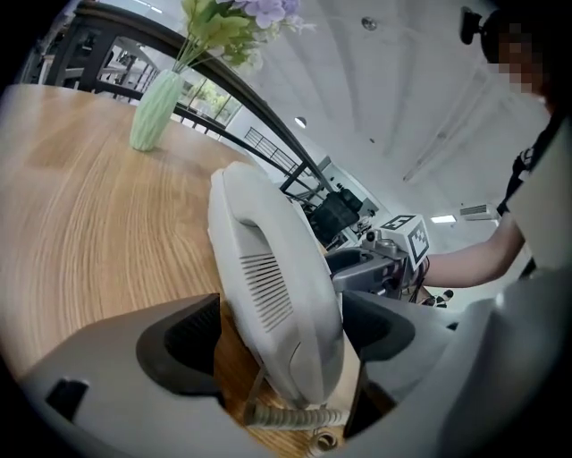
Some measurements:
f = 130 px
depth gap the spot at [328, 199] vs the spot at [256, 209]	169.3 cm
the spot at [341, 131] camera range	443.1 cm
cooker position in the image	not in view
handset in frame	yes
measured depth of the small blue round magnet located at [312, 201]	can't see any small blue round magnet
